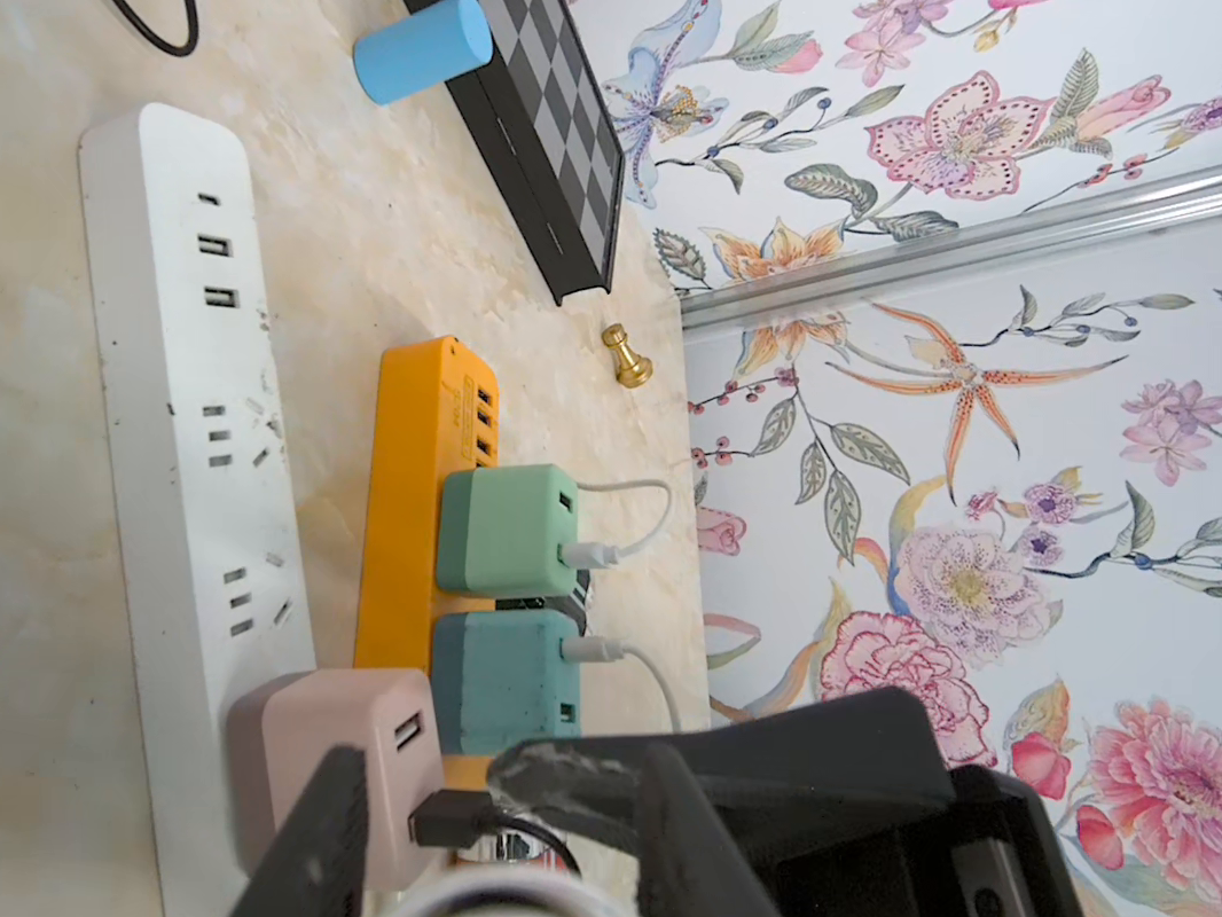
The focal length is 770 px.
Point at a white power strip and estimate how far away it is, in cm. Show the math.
Location: (175, 266)
Opposite edges: (122, 552), (297, 532)
Size in the image = sqrt((297 - 122)^2 + (552 - 532)^2) = 176 px
Real size ≈ 4.5 cm
Distance = focal length * real size / size in the image = 770 * 4.5 / 176 = 19.7 cm
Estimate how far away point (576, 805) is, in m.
0.121
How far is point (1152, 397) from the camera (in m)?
0.708
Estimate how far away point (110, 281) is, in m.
0.205
